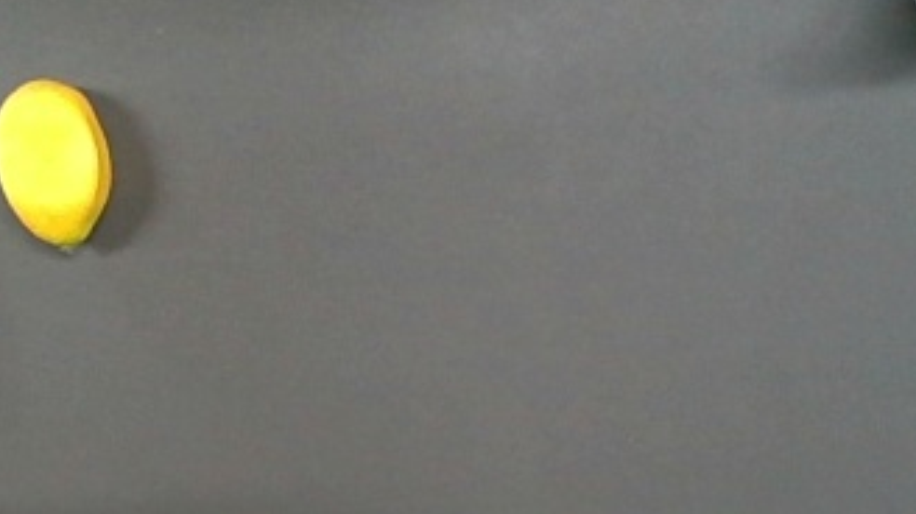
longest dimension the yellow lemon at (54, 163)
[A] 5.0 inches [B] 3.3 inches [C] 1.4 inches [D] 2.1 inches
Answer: B
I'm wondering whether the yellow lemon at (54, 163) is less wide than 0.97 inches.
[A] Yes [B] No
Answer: B
